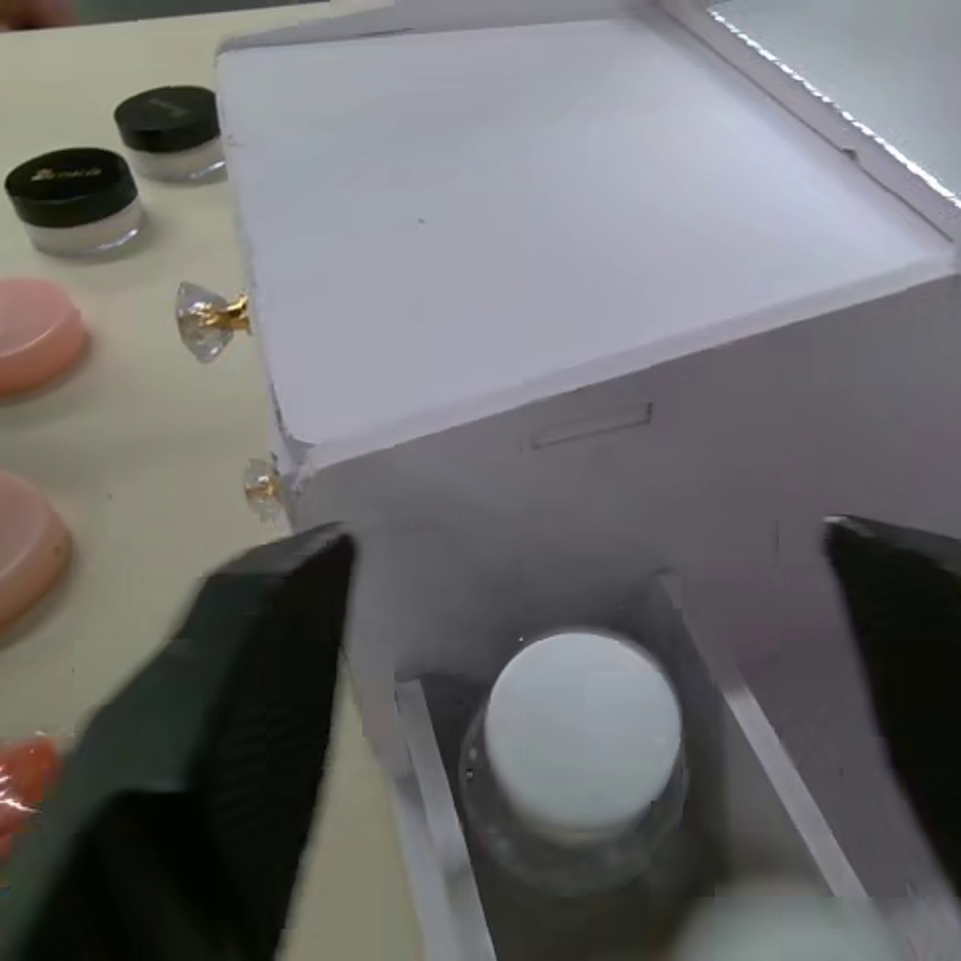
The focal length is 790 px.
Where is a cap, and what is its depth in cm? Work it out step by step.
Pixel: (79, 185)
Edges: (14, 206), (128, 168)
Size in the image = √((128 − 14)² + (206 − 168)²) = 120 px
Actual size ≈ 5.1 cm
Depth = focal length × actual size / size in the image = 790 × 5.1 / 120 = 33.6 cm
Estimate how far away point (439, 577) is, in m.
0.129
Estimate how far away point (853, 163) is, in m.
0.172
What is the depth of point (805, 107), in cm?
18.5
